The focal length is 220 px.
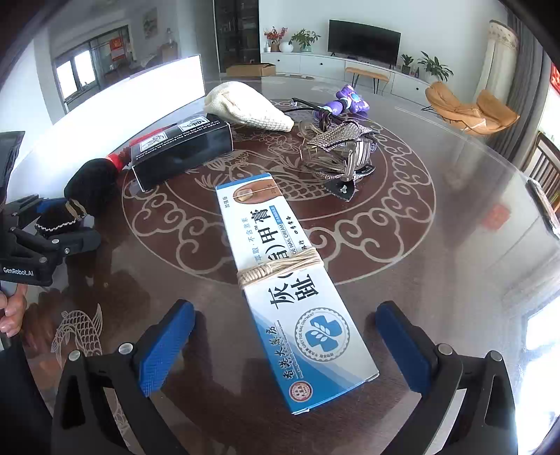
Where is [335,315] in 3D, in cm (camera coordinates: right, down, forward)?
(2.2, 3.3, 8.8)

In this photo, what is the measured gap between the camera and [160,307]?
0.111m

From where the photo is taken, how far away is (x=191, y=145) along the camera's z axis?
17.5 cm

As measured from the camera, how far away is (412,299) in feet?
0.377

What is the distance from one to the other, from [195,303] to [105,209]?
157 mm

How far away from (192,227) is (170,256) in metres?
0.027

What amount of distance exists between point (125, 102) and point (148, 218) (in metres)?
0.250

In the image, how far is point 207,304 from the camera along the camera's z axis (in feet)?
0.376

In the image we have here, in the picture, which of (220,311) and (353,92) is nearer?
(220,311)

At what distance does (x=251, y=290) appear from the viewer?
95 mm

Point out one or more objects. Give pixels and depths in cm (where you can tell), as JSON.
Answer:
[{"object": "blue-white cord-bound ointment box", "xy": [294, 280]}, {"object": "glossy patterned table", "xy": [438, 280], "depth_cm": 12.2}]

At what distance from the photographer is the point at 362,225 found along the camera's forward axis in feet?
0.489

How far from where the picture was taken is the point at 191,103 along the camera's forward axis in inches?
13.27

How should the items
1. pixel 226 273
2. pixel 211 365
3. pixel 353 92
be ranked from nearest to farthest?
pixel 211 365 → pixel 226 273 → pixel 353 92

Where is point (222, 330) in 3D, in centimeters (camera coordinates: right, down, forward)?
(-3.4, 4.9, 10.6)

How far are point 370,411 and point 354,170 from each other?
0.157 meters

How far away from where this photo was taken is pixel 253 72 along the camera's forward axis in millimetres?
2143

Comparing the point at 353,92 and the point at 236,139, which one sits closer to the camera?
the point at 236,139
